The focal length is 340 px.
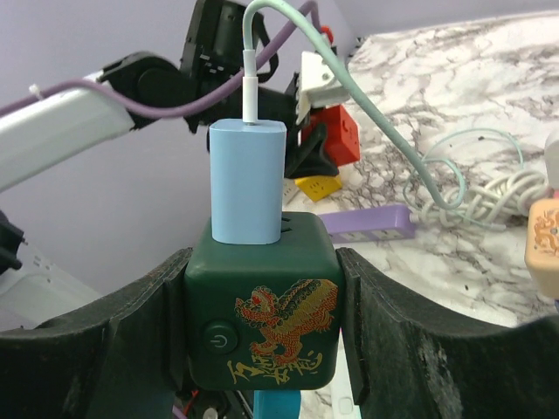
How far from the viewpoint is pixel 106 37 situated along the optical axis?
23.37 inches

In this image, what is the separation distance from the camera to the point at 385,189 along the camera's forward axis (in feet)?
1.741

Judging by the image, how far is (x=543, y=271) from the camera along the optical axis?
8.91 inches

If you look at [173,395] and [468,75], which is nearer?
[173,395]

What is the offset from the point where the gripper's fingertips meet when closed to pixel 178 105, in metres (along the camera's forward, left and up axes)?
(0.193, 0.097, 0.126)

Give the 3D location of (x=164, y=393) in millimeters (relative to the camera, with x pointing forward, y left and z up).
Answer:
(104, 36, -55)

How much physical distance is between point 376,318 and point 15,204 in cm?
71.3

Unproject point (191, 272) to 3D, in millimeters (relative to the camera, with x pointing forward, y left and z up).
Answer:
(114, 30, -20)

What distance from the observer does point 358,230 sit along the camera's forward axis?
461mm

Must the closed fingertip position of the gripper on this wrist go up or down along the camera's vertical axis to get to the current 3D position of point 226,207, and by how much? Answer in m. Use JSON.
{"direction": "up", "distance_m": 0.021}

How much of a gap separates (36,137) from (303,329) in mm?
318

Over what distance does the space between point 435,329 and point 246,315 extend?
6.9cm

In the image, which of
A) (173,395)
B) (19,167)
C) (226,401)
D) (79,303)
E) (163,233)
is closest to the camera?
(173,395)

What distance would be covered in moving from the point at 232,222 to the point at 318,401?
380 millimetres

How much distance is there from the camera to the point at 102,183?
2.180ft

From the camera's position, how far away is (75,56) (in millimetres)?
578

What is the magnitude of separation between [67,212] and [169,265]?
2.120ft

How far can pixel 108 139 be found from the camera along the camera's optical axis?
1.109ft

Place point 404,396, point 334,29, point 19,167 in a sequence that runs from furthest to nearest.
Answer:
point 334,29 > point 19,167 > point 404,396

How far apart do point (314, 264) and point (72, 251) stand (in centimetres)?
70.7

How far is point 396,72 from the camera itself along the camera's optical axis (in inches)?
26.22

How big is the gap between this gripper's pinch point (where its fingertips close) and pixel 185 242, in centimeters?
68.7

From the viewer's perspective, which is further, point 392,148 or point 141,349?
point 392,148

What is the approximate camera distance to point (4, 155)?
11.94 inches

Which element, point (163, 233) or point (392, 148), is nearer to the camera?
point (392, 148)

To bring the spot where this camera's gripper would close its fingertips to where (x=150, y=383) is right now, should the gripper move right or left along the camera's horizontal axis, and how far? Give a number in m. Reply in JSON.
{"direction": "left", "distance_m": 0.030}

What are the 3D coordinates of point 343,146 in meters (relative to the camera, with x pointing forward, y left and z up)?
(0.428, -0.077, 0.081)
